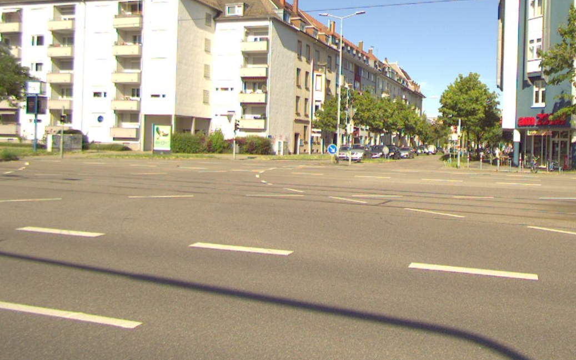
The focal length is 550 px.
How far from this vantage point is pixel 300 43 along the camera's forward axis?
65696 millimetres

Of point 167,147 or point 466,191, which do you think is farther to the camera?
point 167,147

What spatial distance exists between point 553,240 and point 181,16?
5154 cm

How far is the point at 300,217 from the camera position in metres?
9.72

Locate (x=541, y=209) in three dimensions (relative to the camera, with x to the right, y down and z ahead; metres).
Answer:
(5.42, 0.62, 11.31)

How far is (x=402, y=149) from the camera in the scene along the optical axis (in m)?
69.1

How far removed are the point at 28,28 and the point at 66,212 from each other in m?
57.9

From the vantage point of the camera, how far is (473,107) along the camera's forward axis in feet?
189

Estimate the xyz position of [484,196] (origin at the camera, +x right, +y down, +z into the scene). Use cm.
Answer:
(511, 44, 1384)

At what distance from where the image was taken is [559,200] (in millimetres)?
13381

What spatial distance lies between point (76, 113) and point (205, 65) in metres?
13.9

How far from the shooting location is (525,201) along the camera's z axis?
42.7 ft

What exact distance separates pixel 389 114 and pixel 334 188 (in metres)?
65.1

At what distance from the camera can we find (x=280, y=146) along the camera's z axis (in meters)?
60.5

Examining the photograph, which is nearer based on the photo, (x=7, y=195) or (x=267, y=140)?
(x=7, y=195)

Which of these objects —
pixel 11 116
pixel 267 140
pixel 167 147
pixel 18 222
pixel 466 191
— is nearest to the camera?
pixel 18 222

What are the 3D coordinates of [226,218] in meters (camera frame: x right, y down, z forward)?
(-1.03, 0.62, 9.59)

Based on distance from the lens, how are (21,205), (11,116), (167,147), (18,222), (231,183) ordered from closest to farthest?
(18,222)
(21,205)
(231,183)
(167,147)
(11,116)

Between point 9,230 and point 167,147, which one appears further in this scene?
point 167,147

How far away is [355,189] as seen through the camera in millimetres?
15273

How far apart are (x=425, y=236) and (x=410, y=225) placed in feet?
3.17

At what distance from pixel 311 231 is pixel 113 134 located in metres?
51.8

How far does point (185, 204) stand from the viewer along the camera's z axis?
11394 mm
